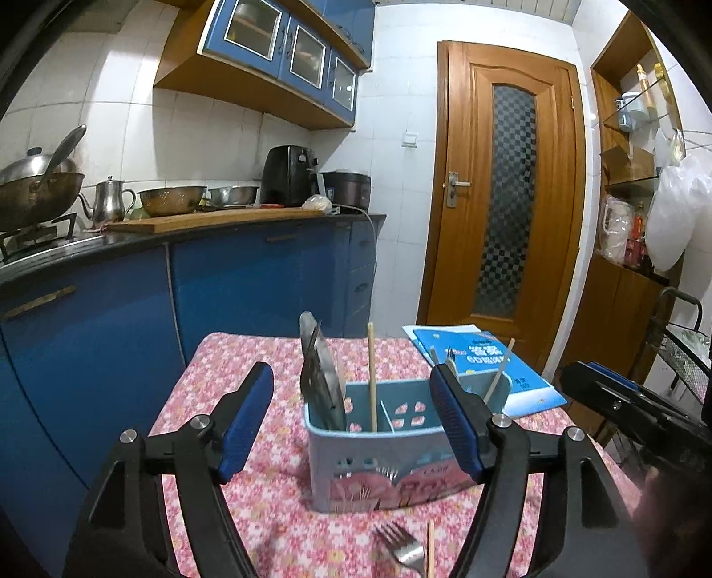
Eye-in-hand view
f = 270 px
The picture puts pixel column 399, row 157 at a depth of 1364 millimetres.
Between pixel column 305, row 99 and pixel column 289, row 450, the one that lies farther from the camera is pixel column 305, row 99.
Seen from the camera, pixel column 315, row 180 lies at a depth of 1056 millimetres.
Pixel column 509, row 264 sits 1254 millimetres from the camera.
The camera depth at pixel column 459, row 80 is 1005 millimetres.
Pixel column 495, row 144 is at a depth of 1085 millimetres.
